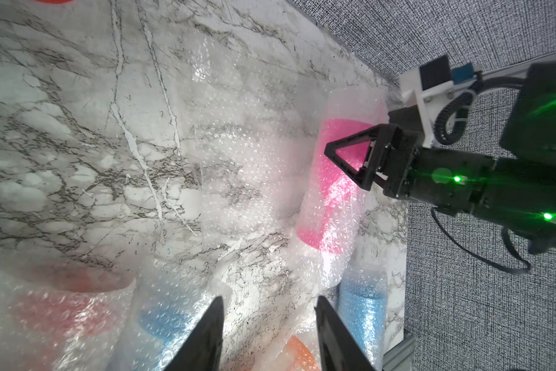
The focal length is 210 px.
Q: What direction, left or right, puts the gripper in line with the bubble wrap at (174, 296)?
A: left
Q: Along the approach vector, what's the offset from the TCP to the bubble wrap at (174, 296)?
A: approx. 7.4 centimetres
